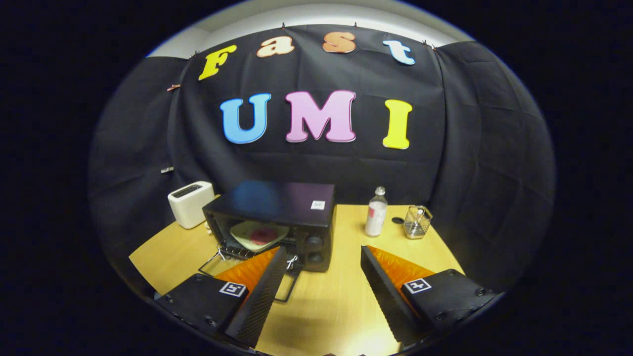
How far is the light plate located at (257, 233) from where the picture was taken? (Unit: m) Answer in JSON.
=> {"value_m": 0.413}
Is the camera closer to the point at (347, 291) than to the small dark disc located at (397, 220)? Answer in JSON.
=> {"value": true}
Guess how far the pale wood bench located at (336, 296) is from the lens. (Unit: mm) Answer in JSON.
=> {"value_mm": 289}
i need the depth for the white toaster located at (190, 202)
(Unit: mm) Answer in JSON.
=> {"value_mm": 482}
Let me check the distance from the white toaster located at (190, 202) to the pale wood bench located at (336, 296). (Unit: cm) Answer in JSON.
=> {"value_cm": 62.5}
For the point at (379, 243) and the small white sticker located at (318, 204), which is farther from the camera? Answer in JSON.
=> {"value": "point at (379, 243)"}
